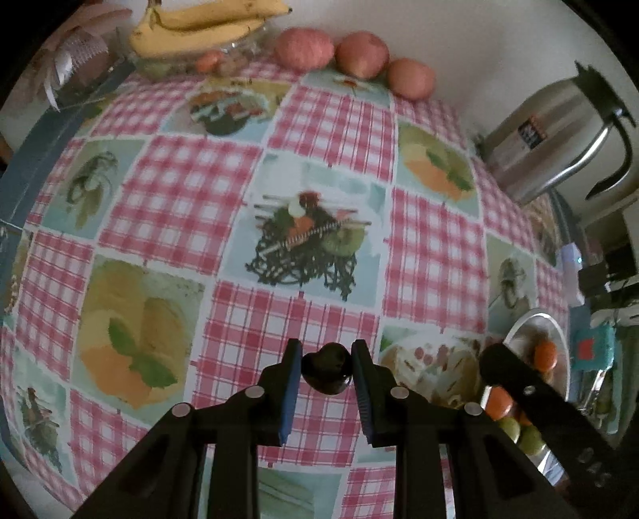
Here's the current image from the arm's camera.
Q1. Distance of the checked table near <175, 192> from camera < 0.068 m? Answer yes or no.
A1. no

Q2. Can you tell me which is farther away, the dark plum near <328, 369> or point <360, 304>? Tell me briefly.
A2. Point <360, 304>, by depth.

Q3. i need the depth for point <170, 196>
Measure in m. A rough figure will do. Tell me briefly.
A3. About 0.16 m.

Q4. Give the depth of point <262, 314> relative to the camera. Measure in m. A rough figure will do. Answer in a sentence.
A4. It's 0.16 m away.

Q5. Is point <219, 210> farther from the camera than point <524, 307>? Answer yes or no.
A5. no

